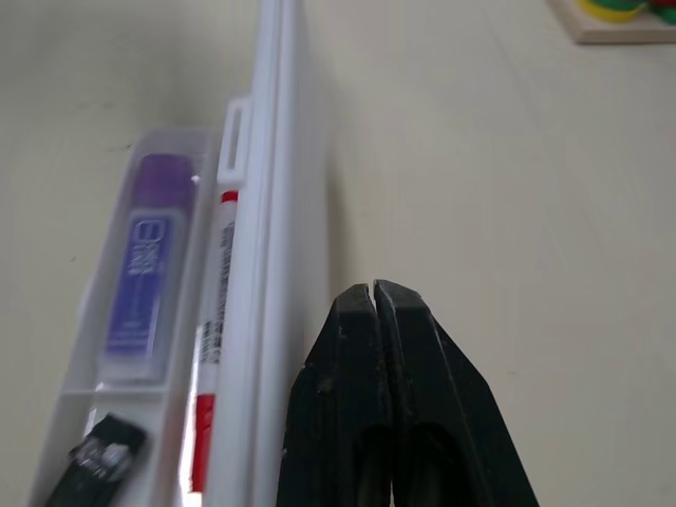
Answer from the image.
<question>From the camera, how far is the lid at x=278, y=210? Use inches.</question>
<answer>3.8</answer>
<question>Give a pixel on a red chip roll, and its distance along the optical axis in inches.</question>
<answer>not visible</answer>
